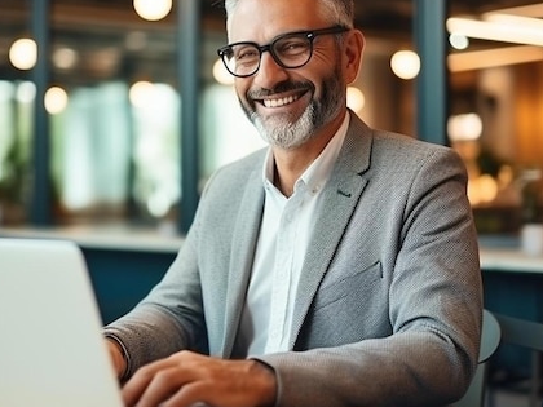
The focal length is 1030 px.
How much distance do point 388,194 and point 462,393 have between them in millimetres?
373

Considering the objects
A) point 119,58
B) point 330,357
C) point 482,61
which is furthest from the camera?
point 119,58

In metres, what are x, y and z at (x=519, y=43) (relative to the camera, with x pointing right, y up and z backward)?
(1.59, 1.03, -6.69)

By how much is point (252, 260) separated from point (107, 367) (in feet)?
2.85

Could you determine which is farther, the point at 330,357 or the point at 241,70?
the point at 241,70

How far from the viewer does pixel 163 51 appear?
10113 millimetres

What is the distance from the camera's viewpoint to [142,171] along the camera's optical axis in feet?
30.4

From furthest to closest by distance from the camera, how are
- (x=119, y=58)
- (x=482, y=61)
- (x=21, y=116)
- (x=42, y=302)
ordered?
1. (x=119, y=58)
2. (x=21, y=116)
3. (x=482, y=61)
4. (x=42, y=302)

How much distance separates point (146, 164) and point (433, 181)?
300 inches

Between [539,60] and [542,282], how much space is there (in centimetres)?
271

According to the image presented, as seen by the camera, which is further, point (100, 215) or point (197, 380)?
point (100, 215)

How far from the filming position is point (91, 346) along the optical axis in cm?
107

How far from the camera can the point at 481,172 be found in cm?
582

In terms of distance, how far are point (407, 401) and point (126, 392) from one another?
1.44 ft

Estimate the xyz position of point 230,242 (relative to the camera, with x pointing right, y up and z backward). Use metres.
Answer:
(-0.08, -0.07, -1.96)

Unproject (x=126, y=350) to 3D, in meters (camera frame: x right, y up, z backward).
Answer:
(-0.24, -0.24, -1.66)

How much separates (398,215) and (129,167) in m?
7.93

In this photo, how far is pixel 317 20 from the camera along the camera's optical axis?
184cm

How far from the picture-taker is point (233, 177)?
6.86ft

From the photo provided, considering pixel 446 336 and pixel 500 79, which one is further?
pixel 500 79

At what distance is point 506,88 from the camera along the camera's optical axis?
25.4 feet

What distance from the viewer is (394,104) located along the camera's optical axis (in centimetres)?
926

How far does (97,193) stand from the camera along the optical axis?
982cm
